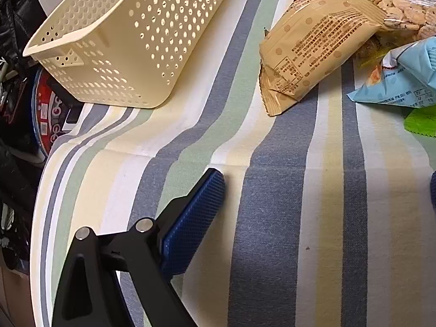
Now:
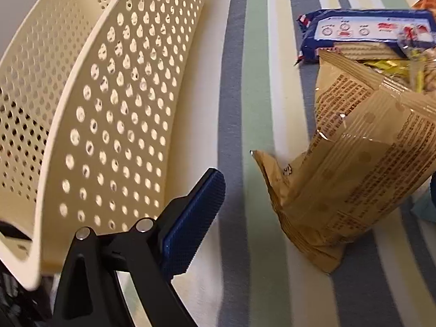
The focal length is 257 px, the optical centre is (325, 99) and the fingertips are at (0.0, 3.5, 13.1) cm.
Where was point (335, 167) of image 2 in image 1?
[292, 25]
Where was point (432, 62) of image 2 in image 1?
out of view
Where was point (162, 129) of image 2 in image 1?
[191, 36]
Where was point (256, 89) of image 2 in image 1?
[265, 18]
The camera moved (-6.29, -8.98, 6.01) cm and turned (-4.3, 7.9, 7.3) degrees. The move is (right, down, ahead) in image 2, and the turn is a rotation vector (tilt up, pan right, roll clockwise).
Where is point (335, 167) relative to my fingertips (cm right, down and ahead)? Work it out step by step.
In image 1: (292, 25)
Lens distortion: small
Corrected for the turn = (292, 25) rotated by (4.3, -7.9, -7.3) degrees = (243, 8)
Shift in y = 8 - 167 = -159 px
Pixels from centre = 8 - 99 = -91 px
Depth = (focal length × move down - pixels from centre × move ahead) / shift = (257 × (-8.98) - (-91) × 6.01) / (-159) = (-2307.86 - (-546.91)) / (-159) = -1760.95 / (-159) = 11.1 cm
Right of the camera = (x - centre x) × depth / focal length = (335 - 325) × 11.1 / 257 = 0.4 cm
Down from the camera = (y - centre y) × depth / focal length = (167 - 99) × 11.1 / 257 = 2.9 cm
From the fingertips = (right, down, depth) - fingertips = (0.4, 2.9, 11.1) - (0.0, 3.5, 13.1) = (0.4, -0.6, -2.0) cm
Between the fingers? yes
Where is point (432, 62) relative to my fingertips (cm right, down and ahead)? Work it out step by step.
In image 1: out of view, so can't triangulate
Depth by eye ≈ 14.5 cm
Right of the camera ≈ 6.5 cm
Down from the camera ≈ -2.2 cm
From the fingertips = (right, down, depth) - fingertips = (6.5, -2.2, 14.5) - (0.0, 3.5, 13.1) = (6.5, -5.7, 1.4) cm
Between the fingers? no
